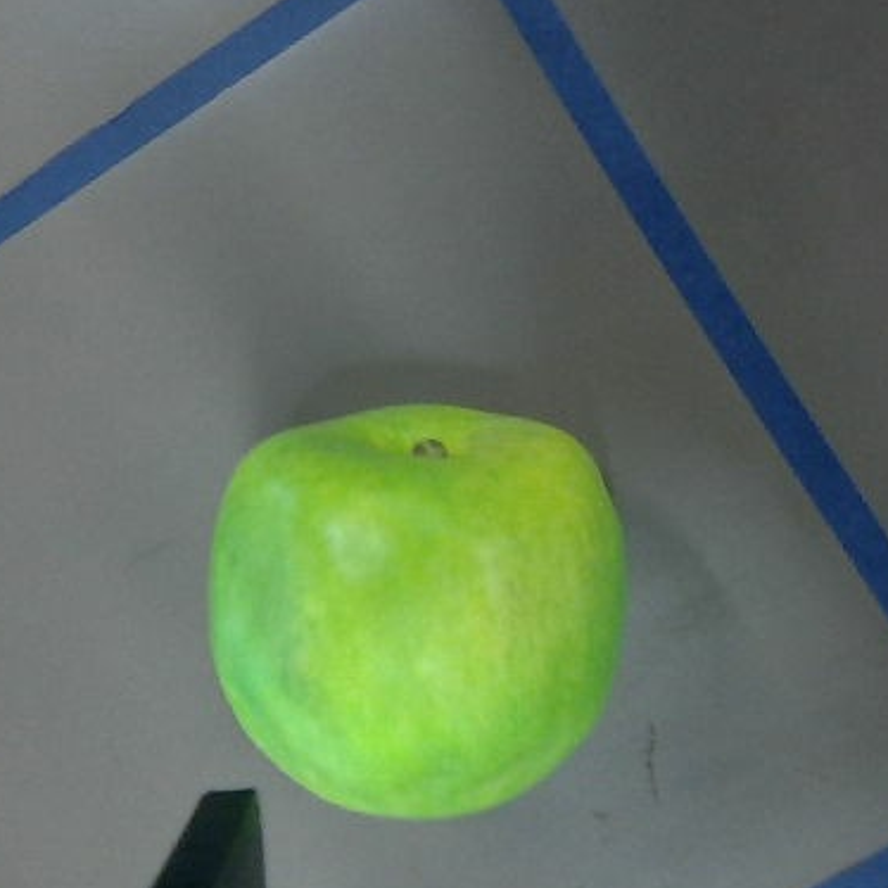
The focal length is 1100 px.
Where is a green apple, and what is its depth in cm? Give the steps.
Position in the image: (416, 575)
Endpoints: (212, 611), (623, 611)
Apparent size = 623 − 212 = 411 px
Real size ≈ 7.6 cm
Depth = focal length × real size ÷ apparent size = 1100 × 7.6 ÷ 411 = 20.3 cm
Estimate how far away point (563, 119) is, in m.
0.24
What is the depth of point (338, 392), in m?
0.25
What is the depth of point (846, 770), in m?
0.25
